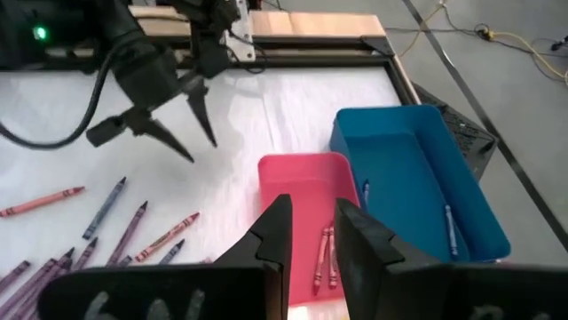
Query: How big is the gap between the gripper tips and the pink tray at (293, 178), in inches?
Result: About 13.0 inches
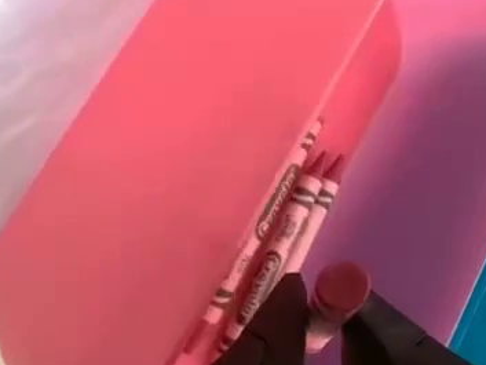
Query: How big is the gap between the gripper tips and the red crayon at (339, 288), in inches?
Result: About 0.6 inches
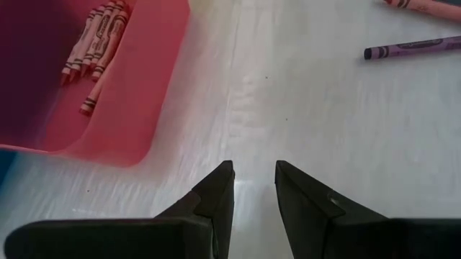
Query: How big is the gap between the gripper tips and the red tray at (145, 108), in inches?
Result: About 3.9 inches
